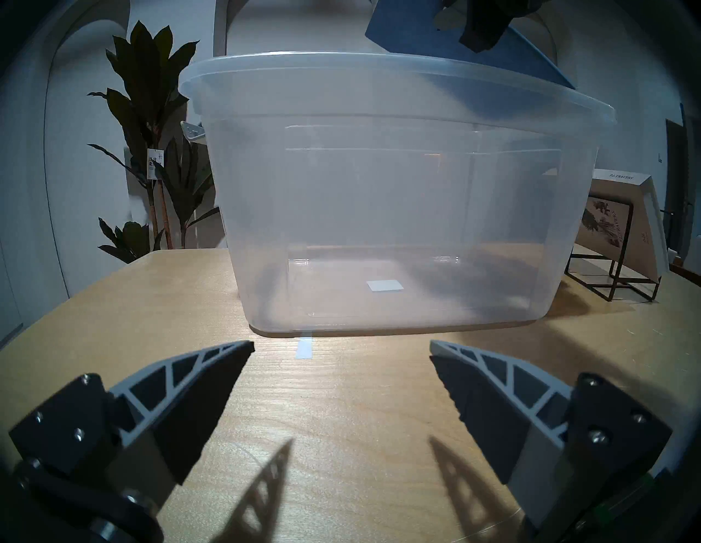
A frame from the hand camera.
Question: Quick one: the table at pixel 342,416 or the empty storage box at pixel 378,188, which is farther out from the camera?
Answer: That's the empty storage box.

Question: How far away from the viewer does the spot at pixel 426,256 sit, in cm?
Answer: Roughly 23.6 cm.

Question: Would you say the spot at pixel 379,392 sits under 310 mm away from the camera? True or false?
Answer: true

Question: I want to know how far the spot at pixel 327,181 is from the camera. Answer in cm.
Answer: The spot at pixel 327,181 sits about 20.3 cm away.

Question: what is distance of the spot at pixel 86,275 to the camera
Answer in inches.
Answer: I'd estimate 51.8 in.

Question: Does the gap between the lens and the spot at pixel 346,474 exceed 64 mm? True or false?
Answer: true

